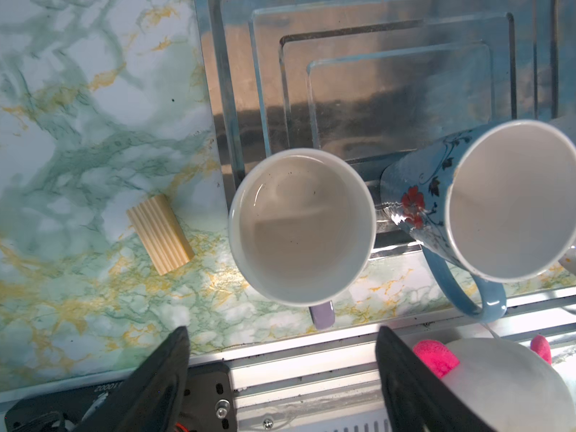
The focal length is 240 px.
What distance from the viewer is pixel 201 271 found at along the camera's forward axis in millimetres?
227

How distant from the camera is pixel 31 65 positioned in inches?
7.32

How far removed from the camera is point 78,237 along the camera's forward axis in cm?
21.1

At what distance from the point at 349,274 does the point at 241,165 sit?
126mm

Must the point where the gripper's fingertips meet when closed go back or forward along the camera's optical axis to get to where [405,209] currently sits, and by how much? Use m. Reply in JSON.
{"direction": "forward", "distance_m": 0.074}

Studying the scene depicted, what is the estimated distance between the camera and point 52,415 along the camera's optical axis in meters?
0.22

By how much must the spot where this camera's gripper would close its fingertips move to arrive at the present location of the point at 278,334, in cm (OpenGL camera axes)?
(-0.6, -6.4, -15.0)

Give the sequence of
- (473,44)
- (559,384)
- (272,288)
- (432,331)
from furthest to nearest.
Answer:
1. (432,331)
2. (473,44)
3. (559,384)
4. (272,288)

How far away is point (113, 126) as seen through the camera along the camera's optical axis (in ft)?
0.65

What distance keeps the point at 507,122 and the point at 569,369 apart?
326 mm

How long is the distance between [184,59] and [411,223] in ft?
0.71

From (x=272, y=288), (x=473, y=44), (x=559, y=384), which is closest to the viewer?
(x=272, y=288)

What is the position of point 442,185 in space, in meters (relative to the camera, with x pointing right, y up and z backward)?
(0.082, 0.015, -0.130)

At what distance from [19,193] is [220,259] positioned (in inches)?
7.00

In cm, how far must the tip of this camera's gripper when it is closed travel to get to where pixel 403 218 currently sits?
12.9

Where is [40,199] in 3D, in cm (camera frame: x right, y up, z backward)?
(-21.4, 1.4, -20.2)

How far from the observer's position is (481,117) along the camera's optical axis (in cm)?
23.3

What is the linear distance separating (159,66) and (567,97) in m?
0.39

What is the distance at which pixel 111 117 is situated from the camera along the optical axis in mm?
198

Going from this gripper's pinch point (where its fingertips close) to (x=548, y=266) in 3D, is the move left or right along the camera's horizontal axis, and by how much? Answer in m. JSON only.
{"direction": "right", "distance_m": 0.147}

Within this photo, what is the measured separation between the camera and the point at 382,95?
8.62 inches

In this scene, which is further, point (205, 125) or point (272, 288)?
point (205, 125)

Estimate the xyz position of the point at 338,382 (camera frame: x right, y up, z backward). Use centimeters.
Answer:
(5.1, -15.9, -26.1)

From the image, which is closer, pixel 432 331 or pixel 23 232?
pixel 23 232

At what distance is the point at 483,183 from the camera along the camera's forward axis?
0.18 metres

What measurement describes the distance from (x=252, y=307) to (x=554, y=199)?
0.752 ft

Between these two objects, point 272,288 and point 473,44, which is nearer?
point 272,288
